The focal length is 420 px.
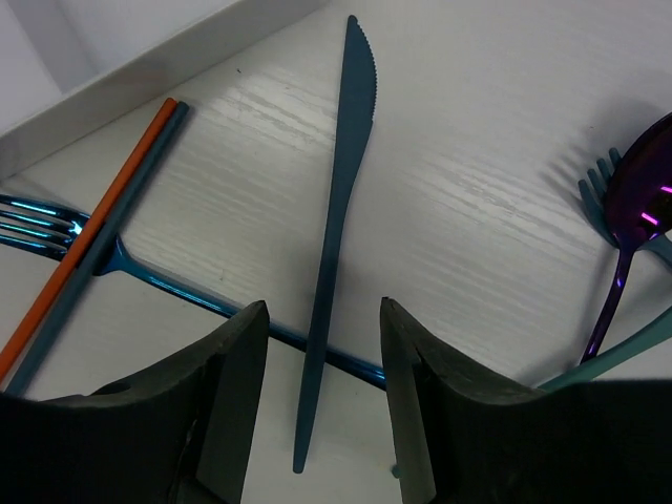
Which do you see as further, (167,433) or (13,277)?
(13,277)

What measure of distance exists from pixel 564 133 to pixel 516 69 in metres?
0.031

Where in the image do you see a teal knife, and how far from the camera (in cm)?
(338, 219), 16.8 cm

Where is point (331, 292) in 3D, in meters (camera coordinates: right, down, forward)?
(-0.003, 0.016, 0.176)

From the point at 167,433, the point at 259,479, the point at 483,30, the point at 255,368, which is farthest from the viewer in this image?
the point at 259,479

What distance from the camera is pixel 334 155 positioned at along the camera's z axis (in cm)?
16.4

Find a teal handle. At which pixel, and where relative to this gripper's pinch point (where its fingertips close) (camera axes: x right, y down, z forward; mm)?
[127, 205], offset (-80, -39, 18)

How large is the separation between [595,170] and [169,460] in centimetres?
17.5

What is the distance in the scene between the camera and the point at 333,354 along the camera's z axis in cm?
18.3

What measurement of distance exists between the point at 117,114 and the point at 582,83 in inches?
7.03

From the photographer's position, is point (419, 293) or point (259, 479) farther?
point (259, 479)

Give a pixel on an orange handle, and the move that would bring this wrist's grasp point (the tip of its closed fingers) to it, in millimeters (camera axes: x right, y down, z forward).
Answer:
[90,223], offset (-95, -32, 18)

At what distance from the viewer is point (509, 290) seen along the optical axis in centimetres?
17.5

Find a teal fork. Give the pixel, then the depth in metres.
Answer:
[597, 198], 0.159 metres

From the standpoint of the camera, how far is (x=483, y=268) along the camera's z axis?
17.3cm

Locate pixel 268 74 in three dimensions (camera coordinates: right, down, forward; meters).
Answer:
(-0.027, -0.069, 0.157)

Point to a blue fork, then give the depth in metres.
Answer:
(47,226), 0.169 metres

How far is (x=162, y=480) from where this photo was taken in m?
0.064

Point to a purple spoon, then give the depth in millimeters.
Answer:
(643, 194), 146 millimeters

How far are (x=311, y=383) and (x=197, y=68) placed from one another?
0.448 feet

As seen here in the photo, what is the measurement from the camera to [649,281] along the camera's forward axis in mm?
174

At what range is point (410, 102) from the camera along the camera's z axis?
0.522 ft

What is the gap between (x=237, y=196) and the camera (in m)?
0.168
